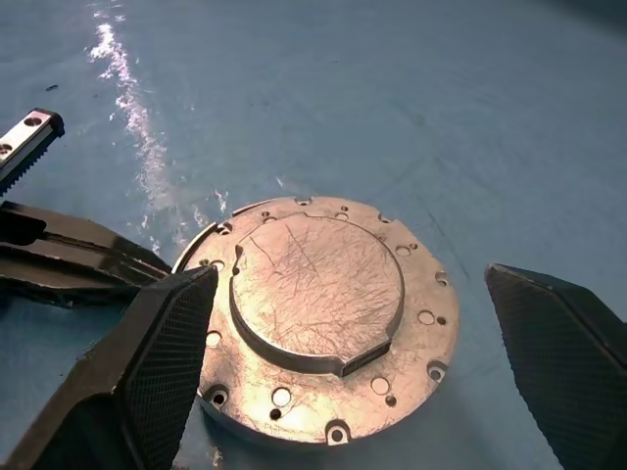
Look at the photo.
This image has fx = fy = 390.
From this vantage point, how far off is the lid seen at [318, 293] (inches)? Somewhere near 4.5 inches.
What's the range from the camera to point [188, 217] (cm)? Depth: 19.6 centimeters.
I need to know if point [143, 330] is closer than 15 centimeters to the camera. yes
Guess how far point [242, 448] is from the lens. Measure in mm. Close to 128 millimeters.
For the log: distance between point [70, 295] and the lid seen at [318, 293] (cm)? Roughly 9.1 centimeters.
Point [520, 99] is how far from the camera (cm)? Somewhere near 28.9 centimeters.
